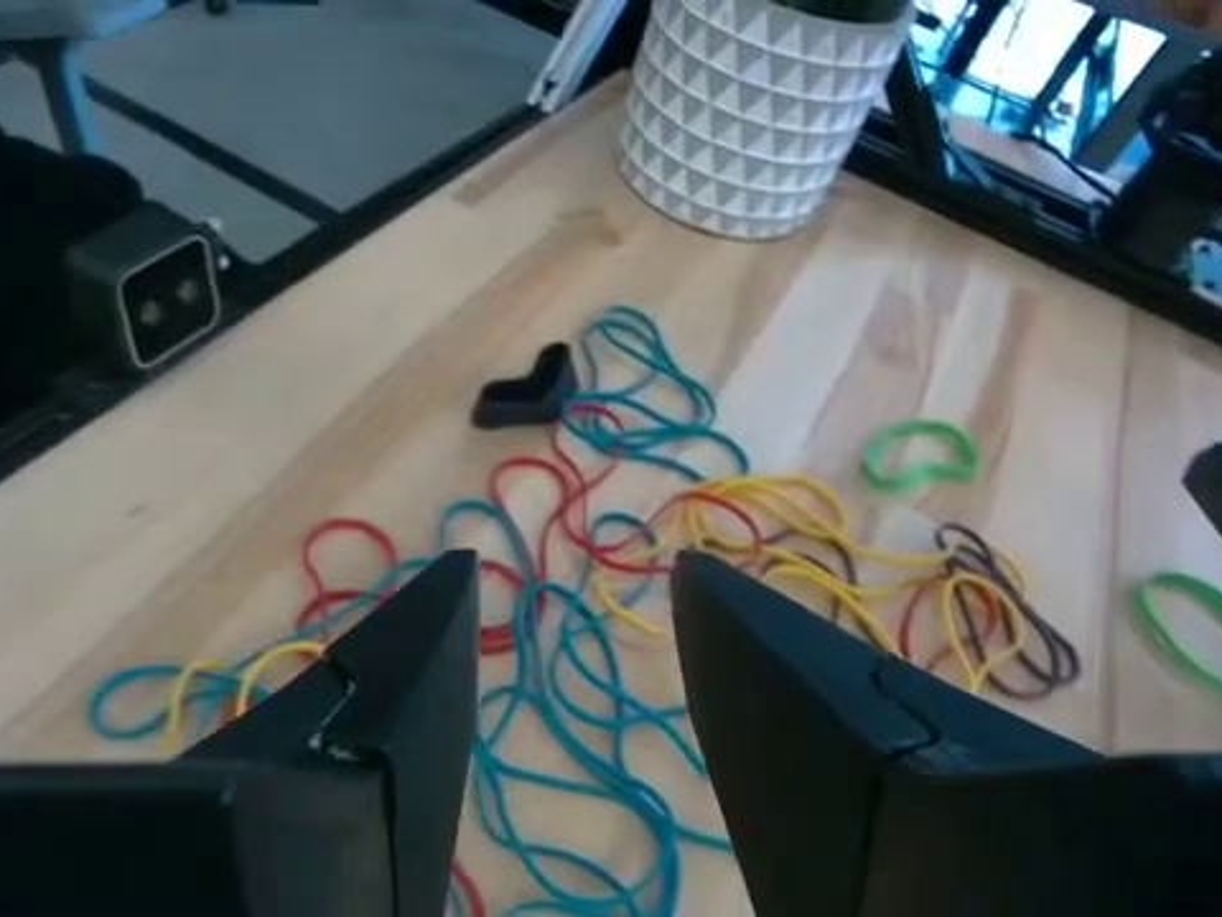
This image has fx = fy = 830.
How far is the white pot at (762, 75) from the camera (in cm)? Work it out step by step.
Actual size ~ 12.4 cm
Edge pixels: (631, 83), (859, 129)
Apparent size = sqrt((859 - 631)**2 + (129 - 83)**2) = 233 px
Depth = focal length * actual size / apparent size = 830 * 12.4 / 233 = 44.2 cm
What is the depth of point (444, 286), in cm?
39.6
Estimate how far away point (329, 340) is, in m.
0.357
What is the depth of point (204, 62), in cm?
210.9
